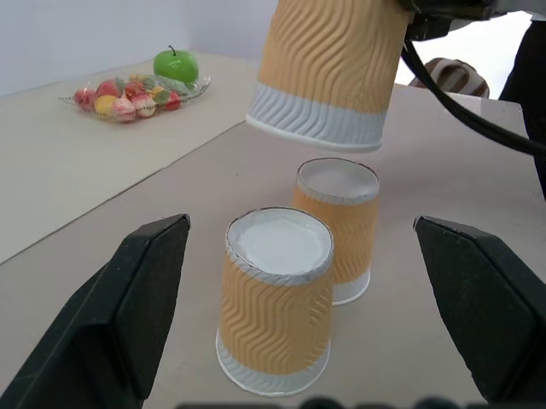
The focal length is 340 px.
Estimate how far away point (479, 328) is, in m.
0.072
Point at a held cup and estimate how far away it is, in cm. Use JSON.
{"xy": [328, 68], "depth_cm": 13.9}
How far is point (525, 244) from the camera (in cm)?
29.2
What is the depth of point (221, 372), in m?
0.195
